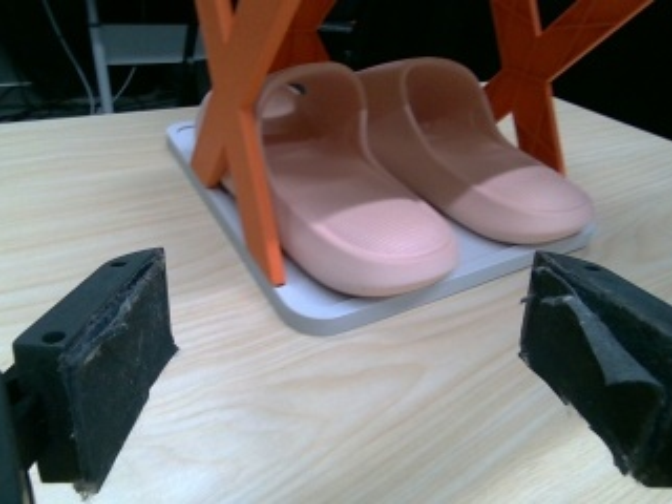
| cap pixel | Not visible. |
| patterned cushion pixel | Patterned cushion not visible. |
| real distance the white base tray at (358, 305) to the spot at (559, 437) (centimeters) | 10.4 |
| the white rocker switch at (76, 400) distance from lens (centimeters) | Can't see any white rocker switch. |
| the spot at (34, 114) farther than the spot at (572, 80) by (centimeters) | 68.7 |
